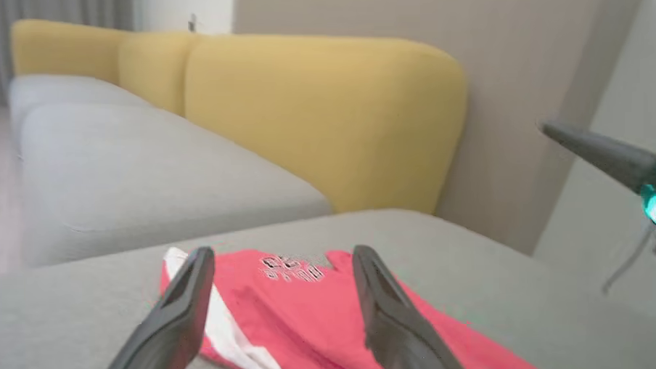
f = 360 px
Q1. Compute the depth of point 425,3 in camera coordinates. Report lengths in cm. Leave out the unit.
A1. 103.9

Q2. Compute the depth of the wall panel near 542,62 in camera coordinates. Report lengths in cm. Leave out the unit.
A2. 84.0

Q3. Compute the depth of point 489,128 in camera coordinates. Report lengths in cm. Leave out the unit.
A3. 92.5

Q4. Compute the depth of point 252,242 in camera coordinates. Report lengths in cm. Leave out the unit.
A4. 43.5

Q5. Compute the depth of point 208,9 in camera coordinates. Report lengths in cm. Leave out the unit.
A5. 196.3

Q6. Compute the depth of point 164,359 in camera coordinates. Report lengths in cm. Leave out the unit.
A6. 6.3

